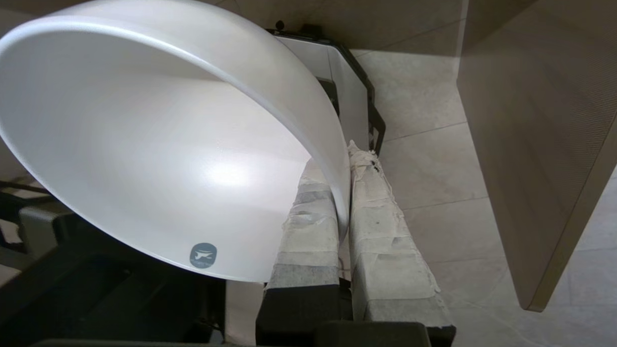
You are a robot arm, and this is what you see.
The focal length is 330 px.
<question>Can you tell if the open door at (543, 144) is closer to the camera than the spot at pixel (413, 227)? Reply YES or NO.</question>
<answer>YES</answer>
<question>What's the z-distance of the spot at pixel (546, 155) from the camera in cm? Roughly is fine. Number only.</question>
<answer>35</answer>
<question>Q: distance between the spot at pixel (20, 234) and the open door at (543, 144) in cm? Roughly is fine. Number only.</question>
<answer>70</answer>
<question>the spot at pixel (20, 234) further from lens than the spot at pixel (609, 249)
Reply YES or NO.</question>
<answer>NO</answer>
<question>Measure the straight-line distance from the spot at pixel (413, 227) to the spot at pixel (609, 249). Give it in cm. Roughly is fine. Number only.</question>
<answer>76</answer>
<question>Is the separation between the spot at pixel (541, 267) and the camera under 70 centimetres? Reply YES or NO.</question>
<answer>YES</answer>
